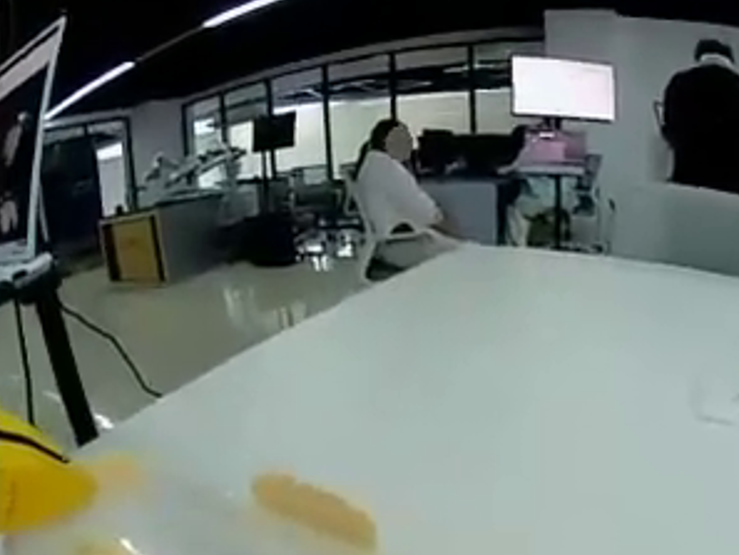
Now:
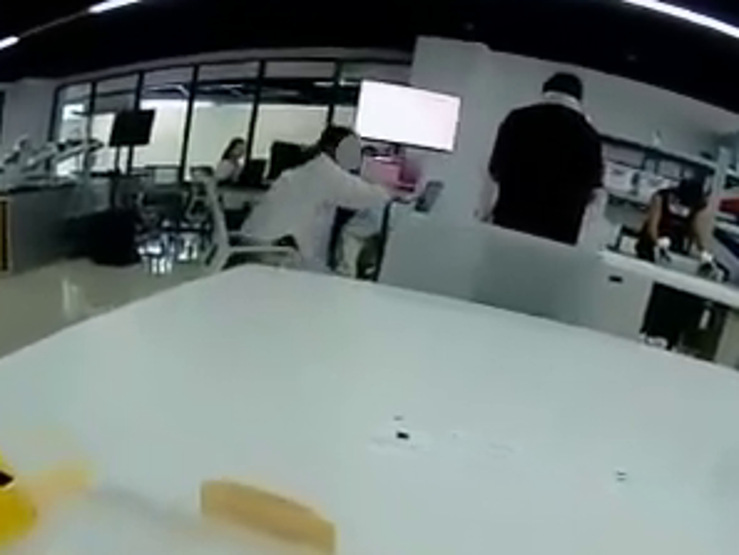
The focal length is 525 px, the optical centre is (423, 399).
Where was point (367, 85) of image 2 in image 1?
[518, 62]
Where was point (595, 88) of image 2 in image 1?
[737, 45]
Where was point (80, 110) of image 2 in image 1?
[213, 124]
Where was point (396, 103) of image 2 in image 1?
[551, 77]
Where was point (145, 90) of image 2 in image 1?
[276, 97]
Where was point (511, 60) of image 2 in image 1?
[643, 25]
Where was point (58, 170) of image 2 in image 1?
[201, 182]
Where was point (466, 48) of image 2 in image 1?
[596, 17]
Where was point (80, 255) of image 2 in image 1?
[239, 259]
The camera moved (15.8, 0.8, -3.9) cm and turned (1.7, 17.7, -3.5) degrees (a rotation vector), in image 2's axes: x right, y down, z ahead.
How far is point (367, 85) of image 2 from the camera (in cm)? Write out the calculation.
In image 1: (518, 62)
Lens distortion: too large to triangulate
Depth: about 224.8 cm
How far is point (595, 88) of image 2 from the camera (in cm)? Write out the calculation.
In image 1: (737, 45)
Lens distortion: too large to triangulate
Depth: about 357.7 cm
